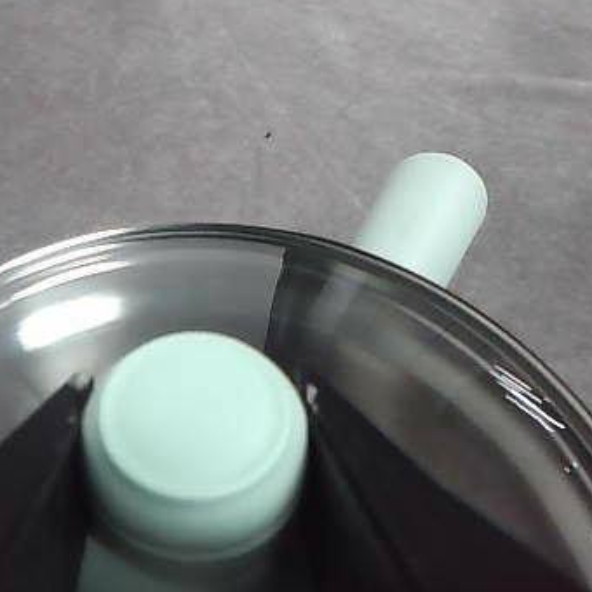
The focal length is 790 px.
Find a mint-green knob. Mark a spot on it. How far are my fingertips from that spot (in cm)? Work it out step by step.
Where the fingertips would meet: at (200, 396), depth: about 12.3 cm
Mint-green knob: at (194, 423), depth: about 10.3 cm
Forward = object depth - fingertip depth = 10.3 - 12.3 = -2.0 cm
Right of the fingertips: about -0.1 cm
Down from the fingertips: about -0.1 cm
Total distance = sqrt(forward^2 + right^2 + down^2) = sqrt((-2.0)^2 + (-0.1)^2 + (-0.1)^2) = 2.0 cm
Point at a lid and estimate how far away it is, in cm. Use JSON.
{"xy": [437, 378], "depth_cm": 16.4}
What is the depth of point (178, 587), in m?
0.104
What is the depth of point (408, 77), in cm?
49.4
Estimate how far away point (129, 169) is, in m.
0.429
